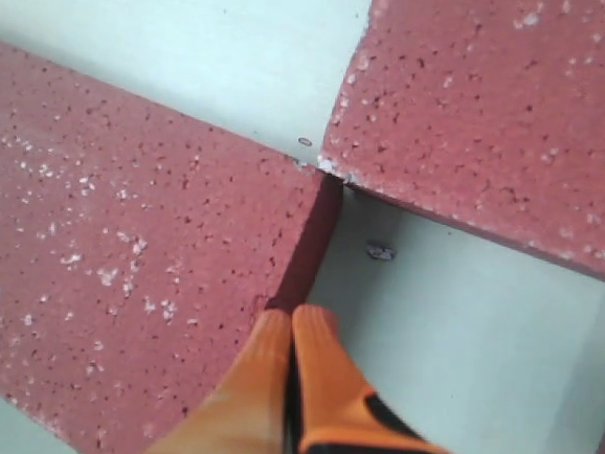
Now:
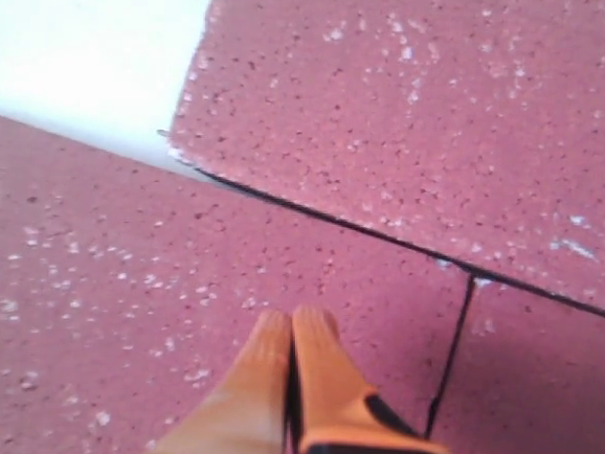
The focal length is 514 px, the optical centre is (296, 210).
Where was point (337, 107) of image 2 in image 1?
[529, 108]
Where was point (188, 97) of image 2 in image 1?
[345, 103]
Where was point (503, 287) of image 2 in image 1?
out of view
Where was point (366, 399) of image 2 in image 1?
on the gripper
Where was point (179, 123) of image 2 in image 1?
[333, 132]
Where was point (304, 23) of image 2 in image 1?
[487, 9]
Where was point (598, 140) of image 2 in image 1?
out of view
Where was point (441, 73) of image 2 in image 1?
out of view
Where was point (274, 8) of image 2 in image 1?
out of view
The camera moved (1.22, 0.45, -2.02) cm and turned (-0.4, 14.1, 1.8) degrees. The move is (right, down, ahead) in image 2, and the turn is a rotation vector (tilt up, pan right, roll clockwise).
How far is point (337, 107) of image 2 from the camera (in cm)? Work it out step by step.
In image 1: (529, 108)
Lens distortion: small
Without the rotation = (529, 108) rotated by (0.4, -14.1, -1.8) degrees = (386, 107)
Disparity in x = 386 − 337 = 49 px
Pixels from centre = 386 − 296 = 90 px
Depth = (focal length × move right − pixels from centre × move ahead) / disparity = (514 × 1.22 − 90 × (-2.02)) / 49 = (627.08 − (-181.8)) / 49 = 808.88 / 49 = 16.5 cm
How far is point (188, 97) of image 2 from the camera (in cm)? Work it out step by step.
In image 1: (345, 103)
Lens distortion: small
Without the rotation = (345, 103) rotated by (0.4, -14.1, -1.8) degrees = (214, 99)
Disparity in x = 214 − 188 = 26 px
Pixels from centre = 214 − 296 = -82 px
Depth = (focal length × move right − pixels from centre × move ahead) / disparity = (514 × 1.22 − (-82) × (-2.02)) / 26 = (627.08 − 165.64) / 26 = 461.44 / 26 = 17.7 cm
